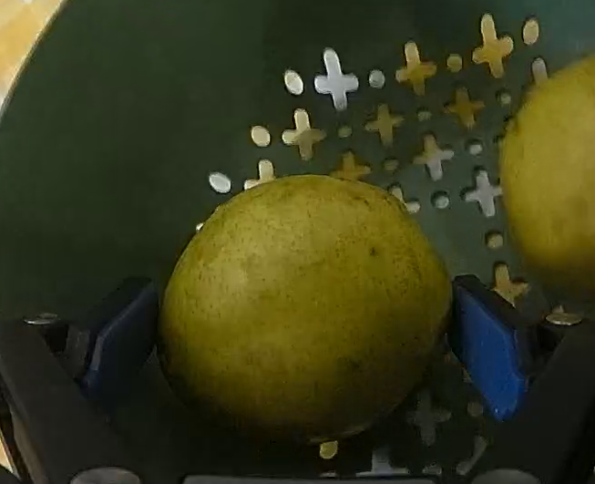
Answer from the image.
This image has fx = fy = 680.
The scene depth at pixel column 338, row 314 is 12.7 cm.
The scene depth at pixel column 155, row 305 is 14.5 cm.
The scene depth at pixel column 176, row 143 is 19.5 cm.
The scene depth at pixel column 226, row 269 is 13.3 cm.
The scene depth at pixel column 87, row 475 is 6.6 cm.
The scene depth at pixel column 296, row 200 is 13.7 cm.
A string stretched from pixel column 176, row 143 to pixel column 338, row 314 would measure 9.0 cm.
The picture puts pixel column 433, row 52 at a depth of 21.4 cm.
